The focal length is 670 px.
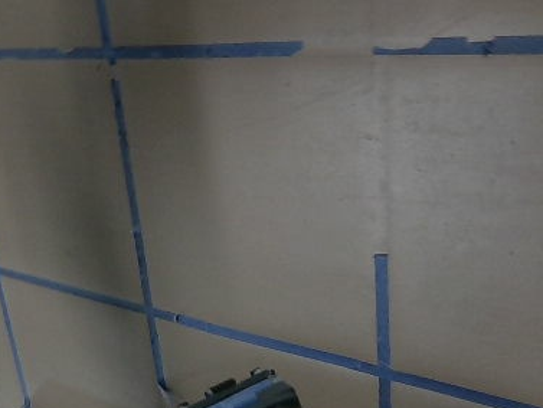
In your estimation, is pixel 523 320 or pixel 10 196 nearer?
pixel 523 320

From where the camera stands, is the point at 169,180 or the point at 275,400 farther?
the point at 169,180

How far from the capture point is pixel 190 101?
1.702ft

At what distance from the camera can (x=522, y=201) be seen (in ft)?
1.311

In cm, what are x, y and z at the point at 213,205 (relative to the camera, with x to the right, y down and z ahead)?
(-4.7, 0.1, 54.2)

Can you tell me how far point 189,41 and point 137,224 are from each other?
0.601 ft

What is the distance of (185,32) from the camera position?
501 mm

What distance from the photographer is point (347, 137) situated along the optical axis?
45.2cm

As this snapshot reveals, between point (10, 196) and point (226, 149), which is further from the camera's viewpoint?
point (10, 196)

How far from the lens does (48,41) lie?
58.8 cm

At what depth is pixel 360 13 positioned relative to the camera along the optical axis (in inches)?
16.45

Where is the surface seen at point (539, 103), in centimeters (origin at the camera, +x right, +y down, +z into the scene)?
(15.1, -5.7, 37.6)

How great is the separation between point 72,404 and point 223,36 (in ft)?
1.620

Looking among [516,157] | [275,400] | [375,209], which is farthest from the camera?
[375,209]

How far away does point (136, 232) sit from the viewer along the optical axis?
0.608m

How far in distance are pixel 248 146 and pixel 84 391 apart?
1.318 ft

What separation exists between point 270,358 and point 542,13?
34.3cm

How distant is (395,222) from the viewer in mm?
453

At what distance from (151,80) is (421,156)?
0.230 meters

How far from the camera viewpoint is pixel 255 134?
19.48 inches

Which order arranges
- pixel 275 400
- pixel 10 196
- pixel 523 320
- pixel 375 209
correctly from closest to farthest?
pixel 275 400, pixel 523 320, pixel 375 209, pixel 10 196

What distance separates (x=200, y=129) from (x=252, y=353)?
0.199 m

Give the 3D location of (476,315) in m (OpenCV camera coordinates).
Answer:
(0.136, 0.074, 0.442)
